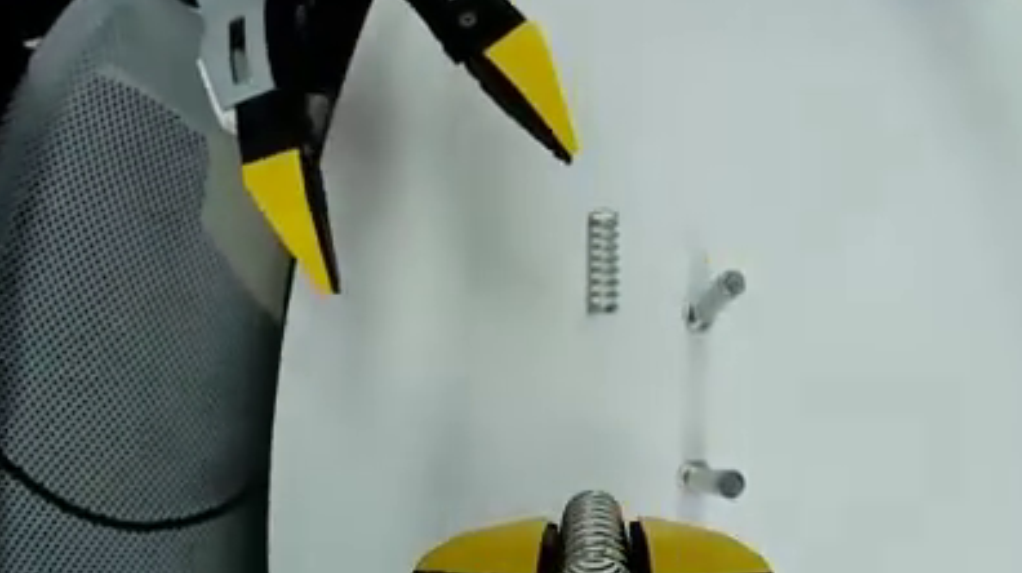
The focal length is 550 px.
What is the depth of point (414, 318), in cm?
26.9
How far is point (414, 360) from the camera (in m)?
0.262
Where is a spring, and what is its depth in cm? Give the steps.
Position in the image: (600, 223)
Endpoints: (603, 210), (603, 313)
Size in the image = 313 - 210 = 103 px
Physical size ≈ 5.5 cm
Distance = focal length × physical size / size in the image = 550 × 5.5 / 103 = 29.4 cm
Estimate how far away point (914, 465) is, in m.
0.246
